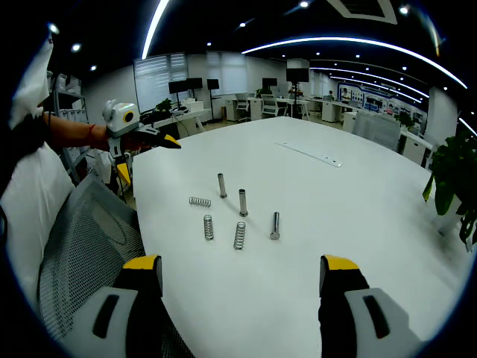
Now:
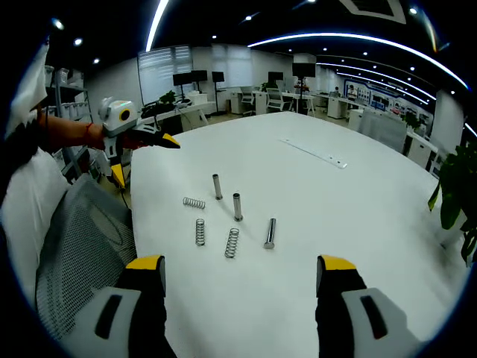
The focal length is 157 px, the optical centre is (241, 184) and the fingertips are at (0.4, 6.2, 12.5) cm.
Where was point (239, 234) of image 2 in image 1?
[246, 227]
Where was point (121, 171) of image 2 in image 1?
[126, 170]
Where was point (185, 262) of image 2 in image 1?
[195, 257]
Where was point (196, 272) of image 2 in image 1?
[206, 265]
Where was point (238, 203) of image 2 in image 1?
[243, 198]
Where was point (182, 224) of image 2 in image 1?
[190, 221]
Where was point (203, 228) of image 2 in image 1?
[211, 224]
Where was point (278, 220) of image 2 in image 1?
[281, 214]
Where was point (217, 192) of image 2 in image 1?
[221, 190]
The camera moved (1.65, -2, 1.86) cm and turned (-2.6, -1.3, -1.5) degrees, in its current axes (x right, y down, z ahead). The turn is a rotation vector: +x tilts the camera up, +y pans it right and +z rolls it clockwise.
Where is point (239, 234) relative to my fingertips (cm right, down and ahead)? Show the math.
Same point in image 1: (246, 227)
Lens distortion: too large to triangulate
Estimated depth ≈ 26.7 cm
Right of the camera ≈ -0.3 cm
Down from the camera ≈ 8.8 cm
From the fingertips = (right, down, depth) − fingertips = (-0.3, 8.8, 26.7) − (0.4, 6.2, 12.5) = (-0.7, 2.6, 14.2) cm
Between the fingers? no
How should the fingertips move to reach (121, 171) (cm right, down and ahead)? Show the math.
Same point in image 1: (126, 170)
Lens distortion: too large to triangulate
Estimated depth ≈ 21.8 cm
Right of the camera ≈ -21.4 cm
Down from the camera ≈ -2.4 cm
From the fingertips = (right, down, depth) − fingertips = (-21.4, -2.4, 21.8) − (0.4, 6.2, 12.5) = (-21.8, -8.6, 9.3) cm
Between the fingers? no
